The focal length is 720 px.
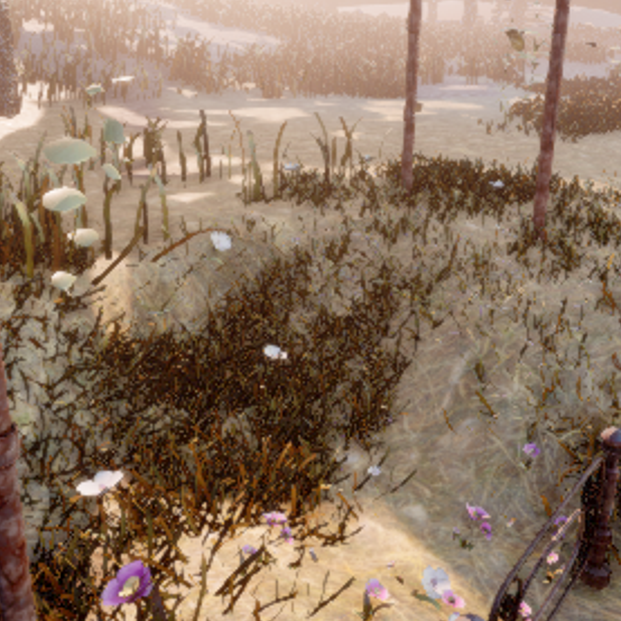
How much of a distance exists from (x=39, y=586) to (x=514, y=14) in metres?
65.6

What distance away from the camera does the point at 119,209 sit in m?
10.3

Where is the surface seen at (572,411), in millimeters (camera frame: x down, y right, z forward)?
(831, 2238, 6361)

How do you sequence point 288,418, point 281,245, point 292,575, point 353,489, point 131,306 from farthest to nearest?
point 281,245
point 131,306
point 288,418
point 353,489
point 292,575

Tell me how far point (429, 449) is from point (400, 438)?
0.31 metres

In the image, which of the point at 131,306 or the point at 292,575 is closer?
the point at 292,575

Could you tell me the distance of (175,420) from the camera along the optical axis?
615 cm

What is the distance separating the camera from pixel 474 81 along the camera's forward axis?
103ft

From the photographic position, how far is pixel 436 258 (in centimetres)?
858

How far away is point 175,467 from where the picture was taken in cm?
617

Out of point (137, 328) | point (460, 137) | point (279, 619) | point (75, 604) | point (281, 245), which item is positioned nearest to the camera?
point (279, 619)

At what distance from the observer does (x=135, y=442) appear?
602 cm

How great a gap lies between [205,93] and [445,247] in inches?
646

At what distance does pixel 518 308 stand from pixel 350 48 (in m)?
31.9

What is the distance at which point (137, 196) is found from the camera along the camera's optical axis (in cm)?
1119

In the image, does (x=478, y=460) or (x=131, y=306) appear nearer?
(x=478, y=460)

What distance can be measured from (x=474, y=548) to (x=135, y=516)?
2518 mm

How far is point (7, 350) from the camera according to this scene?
611cm

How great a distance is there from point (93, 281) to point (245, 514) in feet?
10.2

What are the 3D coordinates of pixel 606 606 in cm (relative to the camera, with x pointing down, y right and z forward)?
(199, 201, 520)

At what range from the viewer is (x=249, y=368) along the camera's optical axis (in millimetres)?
7200

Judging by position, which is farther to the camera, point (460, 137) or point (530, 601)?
point (460, 137)

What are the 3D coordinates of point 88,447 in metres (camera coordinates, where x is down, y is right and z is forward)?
(1.12, -1.87, 6.08)
